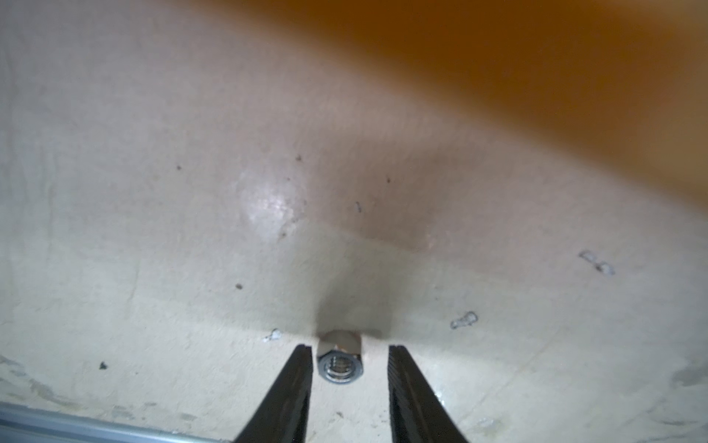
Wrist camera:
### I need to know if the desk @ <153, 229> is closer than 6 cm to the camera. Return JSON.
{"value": false}

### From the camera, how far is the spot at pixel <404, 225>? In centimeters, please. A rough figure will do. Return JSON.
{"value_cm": 9}

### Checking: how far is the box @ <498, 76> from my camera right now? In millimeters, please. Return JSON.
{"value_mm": 69}

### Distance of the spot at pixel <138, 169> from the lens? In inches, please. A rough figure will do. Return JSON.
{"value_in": 3}

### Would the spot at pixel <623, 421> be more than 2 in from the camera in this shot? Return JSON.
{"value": true}

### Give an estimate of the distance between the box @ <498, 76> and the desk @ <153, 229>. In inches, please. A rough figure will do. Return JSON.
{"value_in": 5}

